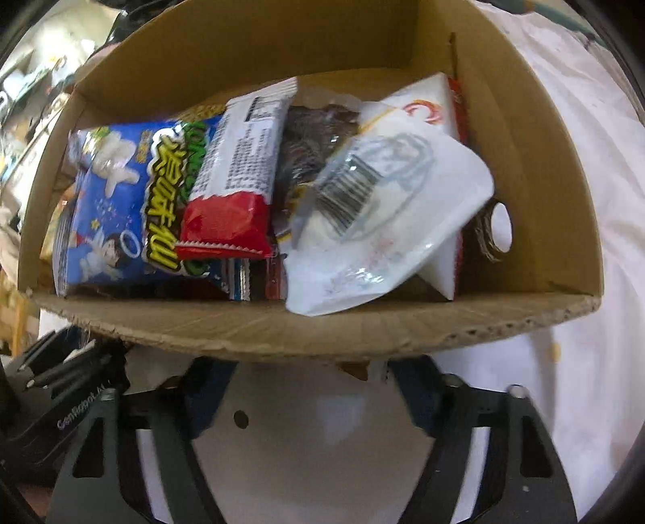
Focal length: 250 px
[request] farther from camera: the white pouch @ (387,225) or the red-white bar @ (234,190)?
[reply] The red-white bar is farther.
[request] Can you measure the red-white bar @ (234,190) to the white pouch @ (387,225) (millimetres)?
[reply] 60 millimetres or so.
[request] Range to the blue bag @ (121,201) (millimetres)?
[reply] About 79 millimetres from the camera.
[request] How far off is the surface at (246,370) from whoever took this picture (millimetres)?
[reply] It's roughly 117 millimetres from the lens.
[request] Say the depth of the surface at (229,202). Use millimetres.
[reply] The camera is 89 millimetres from the surface at (229,202).
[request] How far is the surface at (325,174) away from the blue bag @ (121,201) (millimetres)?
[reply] 85 millimetres or so.
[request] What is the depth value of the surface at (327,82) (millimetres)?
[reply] I'd estimate 148 millimetres.
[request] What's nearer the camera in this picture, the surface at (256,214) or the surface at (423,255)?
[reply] Pretty sure it's the surface at (423,255).
